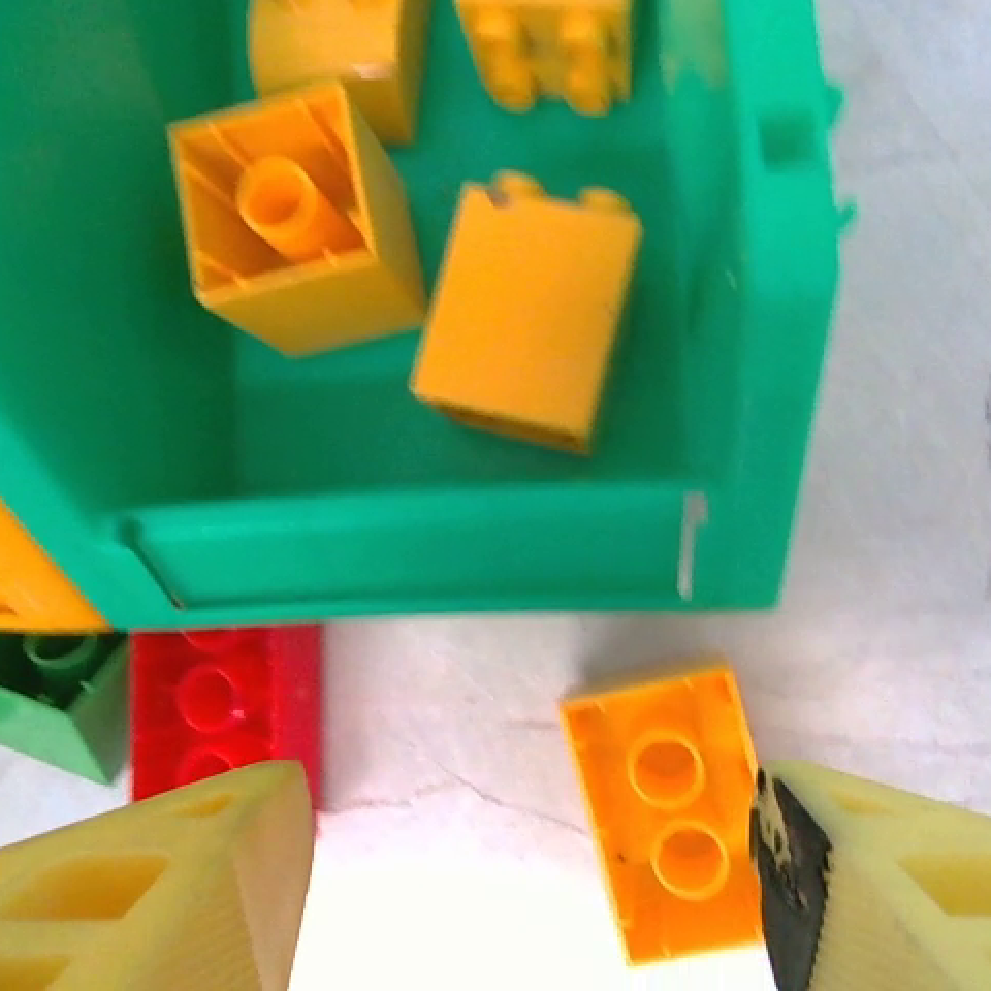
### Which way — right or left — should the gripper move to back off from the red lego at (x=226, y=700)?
right

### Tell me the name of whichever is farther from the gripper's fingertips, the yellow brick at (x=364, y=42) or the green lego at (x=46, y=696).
yellow brick

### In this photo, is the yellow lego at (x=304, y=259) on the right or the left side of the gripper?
left

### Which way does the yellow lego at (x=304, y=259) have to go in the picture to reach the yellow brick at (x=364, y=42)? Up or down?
up

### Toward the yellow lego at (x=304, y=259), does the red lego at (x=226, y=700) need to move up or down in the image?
up

